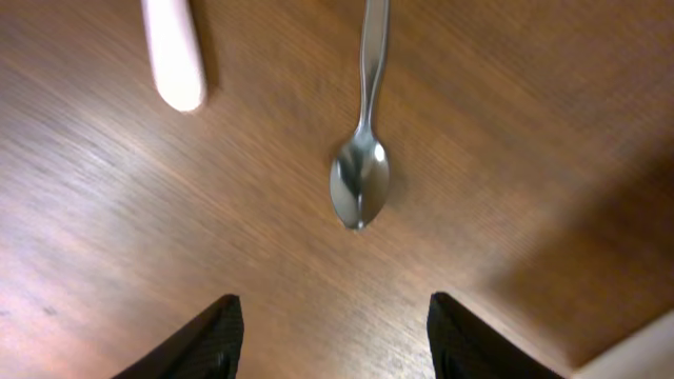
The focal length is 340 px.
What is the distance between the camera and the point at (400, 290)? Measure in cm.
17.8 centimetres.
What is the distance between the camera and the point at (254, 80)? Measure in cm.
15.3 centimetres.
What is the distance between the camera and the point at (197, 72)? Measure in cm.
14.9 centimetres.
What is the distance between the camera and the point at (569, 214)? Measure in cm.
15.5 centimetres.
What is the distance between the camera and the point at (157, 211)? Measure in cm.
18.0 centimetres.
